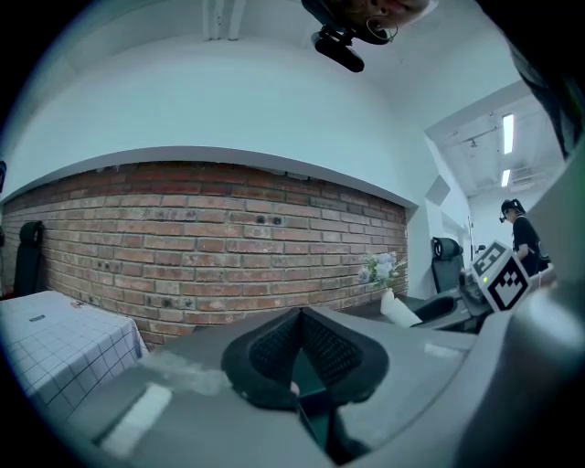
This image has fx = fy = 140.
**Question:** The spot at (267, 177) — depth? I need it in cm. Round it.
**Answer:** 58 centimeters

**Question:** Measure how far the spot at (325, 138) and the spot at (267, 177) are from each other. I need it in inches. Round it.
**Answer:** 13 inches

